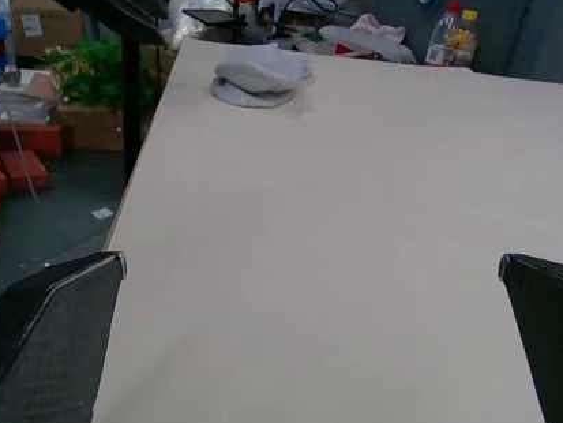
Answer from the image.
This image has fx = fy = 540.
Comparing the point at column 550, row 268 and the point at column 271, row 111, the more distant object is the point at column 271, row 111.
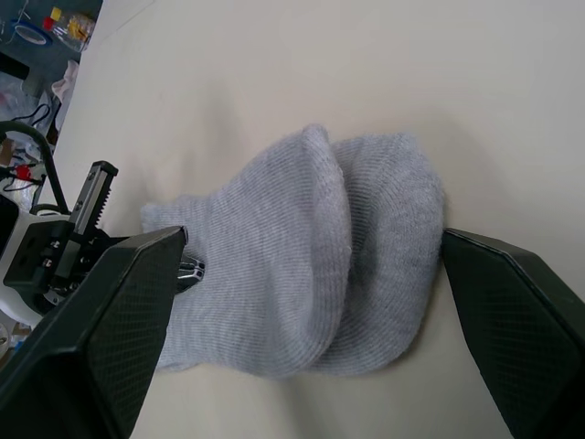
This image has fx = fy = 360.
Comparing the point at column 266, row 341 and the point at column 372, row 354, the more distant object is the point at column 266, row 341.
